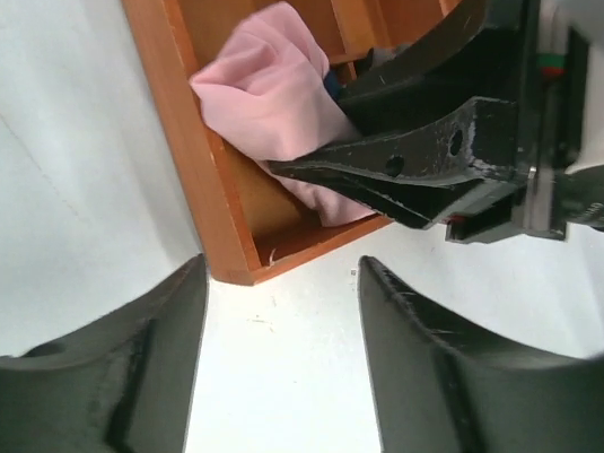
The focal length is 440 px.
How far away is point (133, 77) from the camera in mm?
209

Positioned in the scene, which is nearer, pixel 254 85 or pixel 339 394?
pixel 254 85

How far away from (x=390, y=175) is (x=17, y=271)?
0.522ft

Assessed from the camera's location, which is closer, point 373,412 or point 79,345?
point 79,345

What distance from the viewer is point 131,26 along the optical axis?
0.684 ft

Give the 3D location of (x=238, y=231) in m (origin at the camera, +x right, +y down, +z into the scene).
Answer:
(-0.028, 0.001, 0.190)

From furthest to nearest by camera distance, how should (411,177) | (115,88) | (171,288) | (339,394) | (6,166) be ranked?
(339,394) → (115,88) → (6,166) → (411,177) → (171,288)

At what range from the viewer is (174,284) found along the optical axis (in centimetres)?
11.5

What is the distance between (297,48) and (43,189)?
12.6cm

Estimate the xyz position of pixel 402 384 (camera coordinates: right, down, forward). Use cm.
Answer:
(2.2, 3.4, 9.7)

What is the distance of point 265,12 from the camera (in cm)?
17.3

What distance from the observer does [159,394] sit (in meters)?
0.09

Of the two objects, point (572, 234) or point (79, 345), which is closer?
point (79, 345)

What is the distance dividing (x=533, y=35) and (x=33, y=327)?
213 mm

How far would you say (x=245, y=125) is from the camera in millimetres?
177

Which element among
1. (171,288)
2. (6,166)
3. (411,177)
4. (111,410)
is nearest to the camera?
(111,410)

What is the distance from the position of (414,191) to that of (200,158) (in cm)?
9.4

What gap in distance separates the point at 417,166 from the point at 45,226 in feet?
0.52

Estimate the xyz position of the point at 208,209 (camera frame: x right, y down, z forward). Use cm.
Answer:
(-4.4, -0.8, 20.4)

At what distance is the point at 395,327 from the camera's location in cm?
10.2

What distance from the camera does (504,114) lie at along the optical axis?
121 millimetres

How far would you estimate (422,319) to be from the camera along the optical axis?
0.303ft

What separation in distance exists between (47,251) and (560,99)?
0.654ft
